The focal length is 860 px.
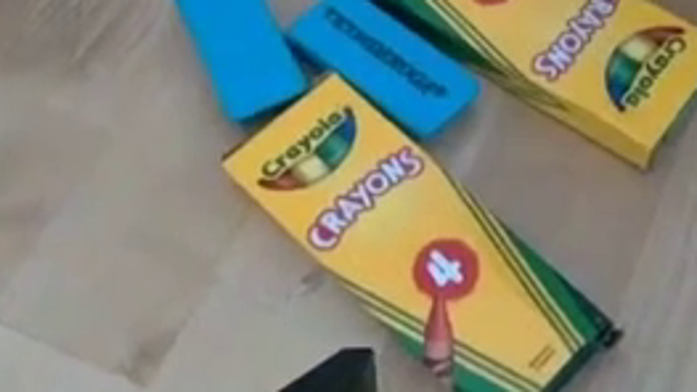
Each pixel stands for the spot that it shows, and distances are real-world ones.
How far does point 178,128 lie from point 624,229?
0.12 m

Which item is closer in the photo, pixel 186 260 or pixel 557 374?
pixel 557 374

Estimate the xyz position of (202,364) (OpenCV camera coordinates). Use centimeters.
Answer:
(-3.3, 3.9, 20.6)

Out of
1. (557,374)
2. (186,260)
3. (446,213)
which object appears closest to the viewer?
(557,374)

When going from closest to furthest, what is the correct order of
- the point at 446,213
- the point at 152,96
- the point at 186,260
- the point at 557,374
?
the point at 557,374
the point at 446,213
the point at 186,260
the point at 152,96

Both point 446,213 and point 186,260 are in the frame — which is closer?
point 446,213

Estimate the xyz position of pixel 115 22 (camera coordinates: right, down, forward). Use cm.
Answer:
(-6.5, -4.9, 25.9)

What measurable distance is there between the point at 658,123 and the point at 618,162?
15mm

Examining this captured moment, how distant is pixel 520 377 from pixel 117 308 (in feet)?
0.33

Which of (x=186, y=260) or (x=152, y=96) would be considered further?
(x=152, y=96)

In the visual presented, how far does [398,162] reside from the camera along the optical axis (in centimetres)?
20.8

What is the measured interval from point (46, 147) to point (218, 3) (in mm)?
60

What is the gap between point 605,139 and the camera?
0.21 metres

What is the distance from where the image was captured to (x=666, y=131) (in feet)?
0.66

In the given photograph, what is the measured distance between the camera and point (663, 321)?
0.623 feet

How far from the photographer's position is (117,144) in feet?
0.78

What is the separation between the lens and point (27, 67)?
0.841 feet

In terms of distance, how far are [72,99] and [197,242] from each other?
60mm

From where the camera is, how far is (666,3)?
23.0 cm

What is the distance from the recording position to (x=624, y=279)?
196 mm

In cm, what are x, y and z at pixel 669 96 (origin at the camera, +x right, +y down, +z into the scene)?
(7.9, -2.5, 20.4)

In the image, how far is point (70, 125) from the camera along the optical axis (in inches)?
9.63

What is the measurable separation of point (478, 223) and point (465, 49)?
0.174ft
